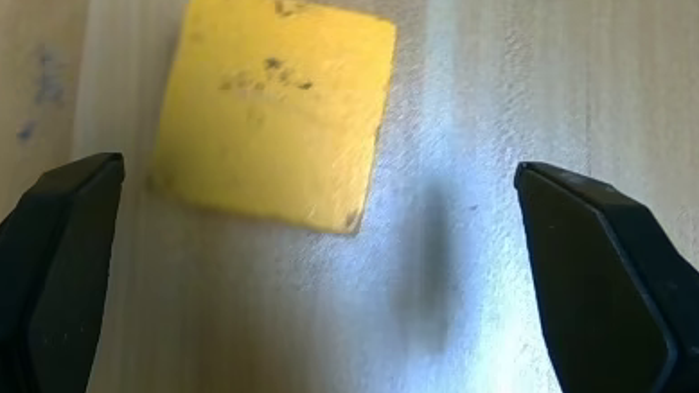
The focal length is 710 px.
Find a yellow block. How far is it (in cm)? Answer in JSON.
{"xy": [277, 88], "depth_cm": 12.8}
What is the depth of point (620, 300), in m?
0.087
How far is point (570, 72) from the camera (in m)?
0.167
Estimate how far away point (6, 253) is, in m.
0.090
